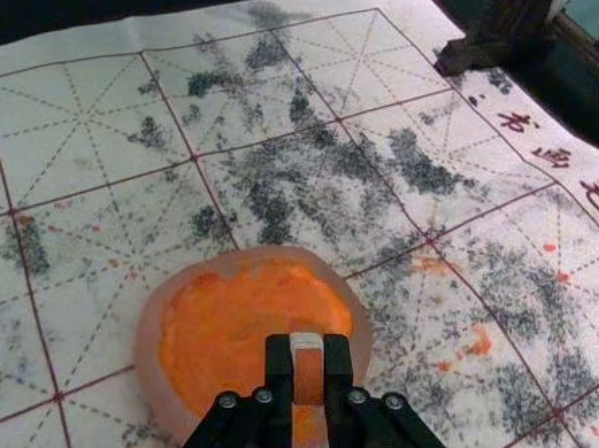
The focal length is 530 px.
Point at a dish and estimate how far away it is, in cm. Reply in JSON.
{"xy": [243, 321], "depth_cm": 23.2}
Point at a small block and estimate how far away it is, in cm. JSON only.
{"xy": [309, 381], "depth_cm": 14.6}
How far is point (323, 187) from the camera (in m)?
0.304
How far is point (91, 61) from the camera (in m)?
0.339
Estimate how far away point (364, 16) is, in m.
0.416
